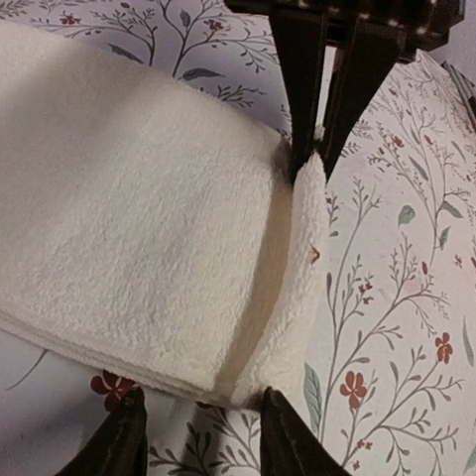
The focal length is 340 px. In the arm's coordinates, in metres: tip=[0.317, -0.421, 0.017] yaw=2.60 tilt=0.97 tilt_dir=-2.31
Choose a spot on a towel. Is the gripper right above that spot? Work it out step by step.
Towel: pixel (80, 198)
Where the gripper would land: (197, 404)
Offset right in the picture: about -0.045 m
Offset up in the picture: about 0.065 m
Picture right, in the arm's axes = (cos(yaw), sin(yaw)) = (cos(2.60), sin(2.60)) = (-0.857, 0.516)
Picture up, in the arm's axes = (-sin(yaw), cos(yaw)) = (-0.516, -0.857)
Move = offset right * picture right + offset up * picture up = -0.045 * (-0.857, 0.516) + 0.065 * (-0.516, -0.857) = (0.005, -0.079) m
New position = tip + move = (0.317, -0.421) + (0.005, -0.079) = (0.322, -0.500) m
Distance to move = sqrt(0.005^2 + (-0.079)^2) = 0.079 m
Lined up (within 0.02 m)? 0.079 >= 0.02, so no
